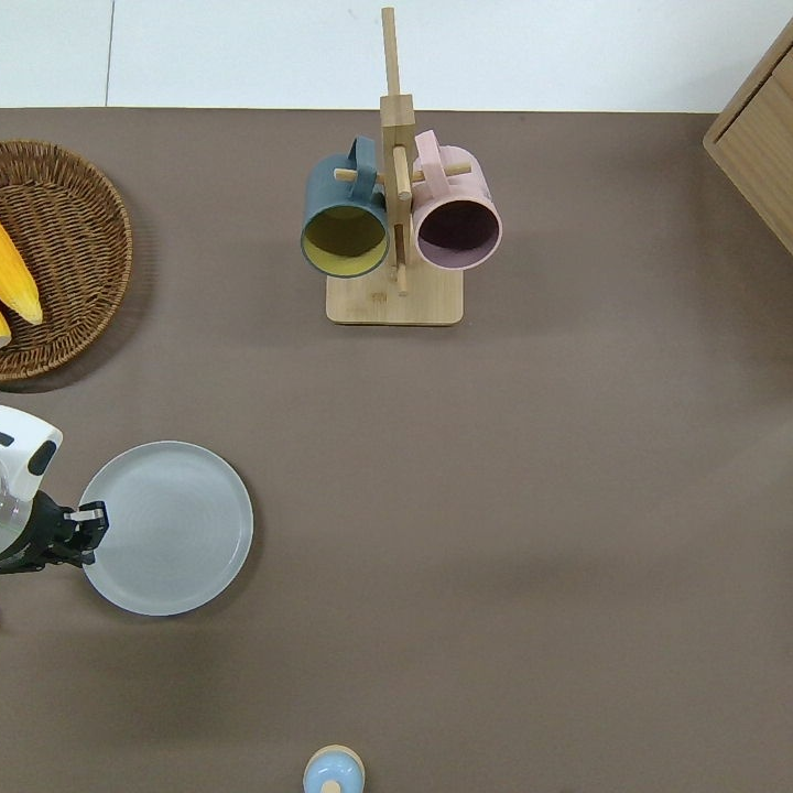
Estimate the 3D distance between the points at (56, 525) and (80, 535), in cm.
8.0
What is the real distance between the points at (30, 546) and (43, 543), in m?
0.015
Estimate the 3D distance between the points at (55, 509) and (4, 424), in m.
0.094
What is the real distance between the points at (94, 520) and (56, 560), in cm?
7.1
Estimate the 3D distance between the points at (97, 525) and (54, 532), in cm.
4.8
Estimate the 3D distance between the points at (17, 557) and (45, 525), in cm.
3.4
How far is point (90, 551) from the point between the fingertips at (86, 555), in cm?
2.9
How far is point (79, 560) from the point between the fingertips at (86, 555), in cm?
3.0
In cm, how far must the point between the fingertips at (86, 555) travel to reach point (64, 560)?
4.7
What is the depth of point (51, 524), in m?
0.680
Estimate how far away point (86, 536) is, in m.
0.764
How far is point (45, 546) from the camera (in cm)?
68.0
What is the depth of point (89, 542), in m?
0.754
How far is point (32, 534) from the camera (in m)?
0.657
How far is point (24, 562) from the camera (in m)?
0.674
